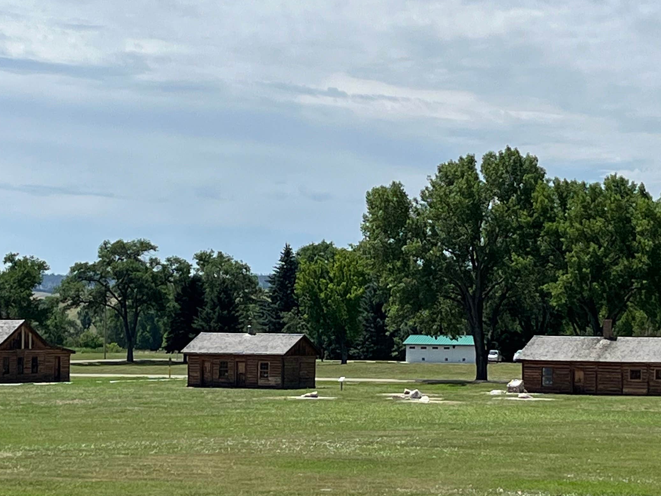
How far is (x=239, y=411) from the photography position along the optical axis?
6252cm

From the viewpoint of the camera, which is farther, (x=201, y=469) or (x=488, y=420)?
(x=488, y=420)

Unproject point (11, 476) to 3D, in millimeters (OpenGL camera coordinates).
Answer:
(-8242, -5907, -31319)

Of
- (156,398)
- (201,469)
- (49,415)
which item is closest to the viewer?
(201,469)

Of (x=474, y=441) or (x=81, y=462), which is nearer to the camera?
(x=81, y=462)

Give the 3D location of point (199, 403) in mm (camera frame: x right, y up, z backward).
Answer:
(-7542, -8926, -70121)

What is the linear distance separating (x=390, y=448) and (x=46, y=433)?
13841 mm

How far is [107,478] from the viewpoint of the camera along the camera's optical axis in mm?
31249

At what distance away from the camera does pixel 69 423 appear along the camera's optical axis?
5236 centimetres

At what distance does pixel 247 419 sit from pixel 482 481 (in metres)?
26.0

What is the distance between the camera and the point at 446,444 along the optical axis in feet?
143

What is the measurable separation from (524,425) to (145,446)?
19225mm

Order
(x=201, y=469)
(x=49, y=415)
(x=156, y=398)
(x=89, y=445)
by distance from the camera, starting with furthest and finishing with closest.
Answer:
1. (x=156, y=398)
2. (x=49, y=415)
3. (x=89, y=445)
4. (x=201, y=469)

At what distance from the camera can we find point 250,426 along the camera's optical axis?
52.3 m

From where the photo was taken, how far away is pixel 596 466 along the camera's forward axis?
3627 centimetres

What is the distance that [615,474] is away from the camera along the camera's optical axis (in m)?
34.1

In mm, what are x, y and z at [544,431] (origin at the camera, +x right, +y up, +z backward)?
(8656, -7472, -49800)

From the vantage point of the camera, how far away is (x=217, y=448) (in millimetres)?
41239

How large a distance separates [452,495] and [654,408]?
4192 centimetres

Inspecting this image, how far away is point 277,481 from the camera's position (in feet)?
103

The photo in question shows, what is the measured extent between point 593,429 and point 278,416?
610 inches

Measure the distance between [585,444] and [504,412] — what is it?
767 inches

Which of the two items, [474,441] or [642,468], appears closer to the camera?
[642,468]
